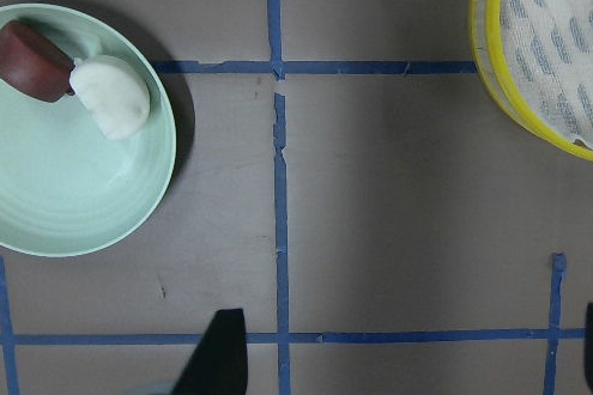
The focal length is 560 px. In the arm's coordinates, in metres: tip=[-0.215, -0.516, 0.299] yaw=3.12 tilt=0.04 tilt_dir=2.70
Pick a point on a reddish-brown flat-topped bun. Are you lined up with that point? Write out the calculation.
Reddish-brown flat-topped bun: at (20, 55)
Going straight down, the gripper lands at: (372, 144)
Gap right in the image ≈ -0.257 m
Gap up in the image ≈ 0.080 m
Image right, in the arm's axes = (cos(yaw), sin(yaw)) = (cos(3.12), sin(3.12)) = (-1.000, 0.022)
Image up, in the arm's axes = (-sin(yaw), cos(yaw)) = (-0.022, -1.000)
Move = gap right × image right + gap up × image up = -0.257 × (-1.000, 0.022) + 0.080 × (-0.022, -1.000) = (0.255, -0.086) m
New position = tip + move = (-0.215, -0.516) + (0.255, -0.086) = (0.040, -0.602) m
Distance to move = √(0.255² + (-0.086)²) = 0.269 m
Lined up (within 0.02 m)? 0.269 ≥ 0.02, so no
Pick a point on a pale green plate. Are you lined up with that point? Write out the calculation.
Pale green plate: at (66, 192)
Going straight down, the gripper lands at: (372, 144)
Gap right in the image ≈ -0.255 m
Gap up in the image ≈ -0.033 m
Image right, in the arm's axes = (cos(yaw), sin(yaw)) = (cos(3.12), sin(3.12)) = (-1.000, 0.022)
Image up, in the arm's axes = (-sin(yaw), cos(yaw)) = (-0.022, -1.000)
Move = gap right × image right + gap up × image up = -0.255 × (-1.000, 0.022) + (-0.033) × (-0.022, -1.000) = (0.256, 0.027) m
New position = tip + move = (-0.215, -0.516) + (0.256, 0.027) = (0.041, -0.489) m
Distance to move = √(0.256² + 0.027²) = 0.257 m
Lined up (within 0.02 m)? 0.257 ≥ 0.02, so no
